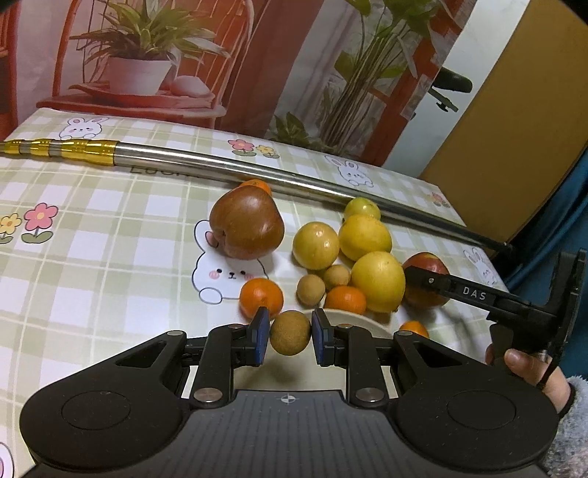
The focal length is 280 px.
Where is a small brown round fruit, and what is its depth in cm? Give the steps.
Location: (290, 337)
Opposite edges: (289, 310), (289, 356)
Size in the image = 356 − 310 = 46 px
Physical size ≈ 2.5 cm
Distance from the camera = focal length × physical size ÷ size in the image = 280 × 2.5 ÷ 46 = 15.2 cm
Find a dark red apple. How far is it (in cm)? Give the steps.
Location: (247, 223)
Opposite edges: (231, 190), (261, 256)
Size in the image = √((261 − 231)² + (256 − 190)²) = 72 px
Physical size ≈ 6.3 cm
Distance from the camera = focal length × physical size ÷ size in the image = 280 × 6.3 ÷ 72 = 24.5 cm
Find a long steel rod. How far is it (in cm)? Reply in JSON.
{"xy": [228, 171], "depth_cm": 30.9}
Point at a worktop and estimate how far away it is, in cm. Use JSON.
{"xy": [110, 250], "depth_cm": 20.7}
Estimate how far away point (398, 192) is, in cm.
50.8
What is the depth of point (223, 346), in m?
0.09
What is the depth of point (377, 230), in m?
0.29
